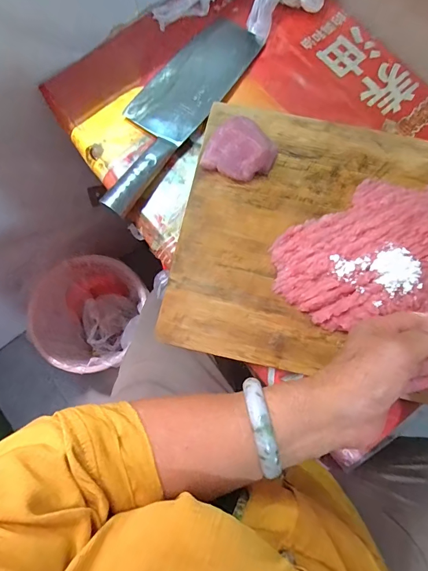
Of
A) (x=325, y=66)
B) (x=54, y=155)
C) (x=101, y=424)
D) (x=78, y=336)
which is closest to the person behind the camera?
(x=101, y=424)

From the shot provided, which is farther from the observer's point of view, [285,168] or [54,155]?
[54,155]

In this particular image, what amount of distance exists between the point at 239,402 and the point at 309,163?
0.295 metres

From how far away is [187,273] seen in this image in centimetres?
40.5

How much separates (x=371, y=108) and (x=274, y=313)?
29.8cm

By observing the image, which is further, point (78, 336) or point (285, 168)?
point (78, 336)

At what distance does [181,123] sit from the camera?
0.449 metres

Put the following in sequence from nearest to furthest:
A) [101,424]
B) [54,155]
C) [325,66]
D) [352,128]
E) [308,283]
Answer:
[101,424], [308,283], [352,128], [325,66], [54,155]

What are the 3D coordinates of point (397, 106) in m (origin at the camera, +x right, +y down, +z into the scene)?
(0.233, -0.226, 0.463)

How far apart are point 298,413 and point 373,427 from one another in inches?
2.18

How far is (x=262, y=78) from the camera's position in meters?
0.476

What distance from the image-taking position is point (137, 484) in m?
0.234

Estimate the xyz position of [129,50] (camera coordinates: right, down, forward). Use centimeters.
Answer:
(-11.2, -31.3, 48.7)

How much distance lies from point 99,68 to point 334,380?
1.570ft

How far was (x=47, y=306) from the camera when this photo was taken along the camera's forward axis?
2.840 feet

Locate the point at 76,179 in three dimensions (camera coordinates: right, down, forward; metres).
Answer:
(-0.279, -0.215, 0.739)

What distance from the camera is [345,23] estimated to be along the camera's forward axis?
0.484 m

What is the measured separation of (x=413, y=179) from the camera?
1.372 ft

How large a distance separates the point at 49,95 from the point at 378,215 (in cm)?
43.5

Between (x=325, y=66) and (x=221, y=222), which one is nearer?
(x=221, y=222)

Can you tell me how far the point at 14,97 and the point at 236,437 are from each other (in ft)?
1.879

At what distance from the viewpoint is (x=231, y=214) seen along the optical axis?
418mm

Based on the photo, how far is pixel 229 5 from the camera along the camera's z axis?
0.492 meters
